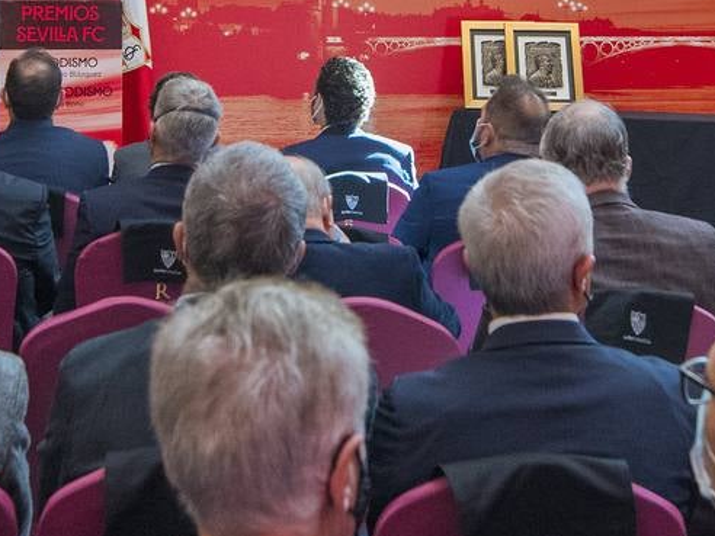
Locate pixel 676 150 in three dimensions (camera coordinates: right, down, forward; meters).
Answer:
(1.44, -0.53, 7.43)

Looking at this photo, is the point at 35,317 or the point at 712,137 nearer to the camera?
the point at 35,317

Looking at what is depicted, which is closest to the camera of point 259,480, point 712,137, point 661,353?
point 259,480

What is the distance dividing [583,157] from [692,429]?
1423 millimetres

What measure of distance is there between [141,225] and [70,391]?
1252 mm

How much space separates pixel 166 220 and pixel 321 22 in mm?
4279

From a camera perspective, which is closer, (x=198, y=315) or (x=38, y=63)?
(x=198, y=315)

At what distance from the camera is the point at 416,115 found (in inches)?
328

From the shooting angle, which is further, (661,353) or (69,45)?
(69,45)

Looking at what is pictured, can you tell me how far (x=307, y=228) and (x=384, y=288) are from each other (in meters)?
0.23

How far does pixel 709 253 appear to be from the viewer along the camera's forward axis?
3733mm

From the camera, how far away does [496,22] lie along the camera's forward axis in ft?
27.3

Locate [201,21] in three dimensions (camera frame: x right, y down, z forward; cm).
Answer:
(-77, -122, 806)

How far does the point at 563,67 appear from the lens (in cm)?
830

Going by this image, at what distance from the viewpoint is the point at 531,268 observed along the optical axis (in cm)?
251

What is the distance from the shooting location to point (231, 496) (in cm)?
148

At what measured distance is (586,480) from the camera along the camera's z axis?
206 centimetres

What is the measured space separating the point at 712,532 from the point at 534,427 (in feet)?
1.17

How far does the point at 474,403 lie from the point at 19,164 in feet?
9.88

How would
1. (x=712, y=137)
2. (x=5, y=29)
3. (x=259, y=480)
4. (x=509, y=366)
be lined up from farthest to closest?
1. (x=712, y=137)
2. (x=5, y=29)
3. (x=509, y=366)
4. (x=259, y=480)

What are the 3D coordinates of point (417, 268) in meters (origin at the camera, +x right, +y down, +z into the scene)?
(0.13, 0.00, 3.52)

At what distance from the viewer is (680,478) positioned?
7.98 ft

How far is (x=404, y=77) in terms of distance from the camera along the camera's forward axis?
8.31 metres
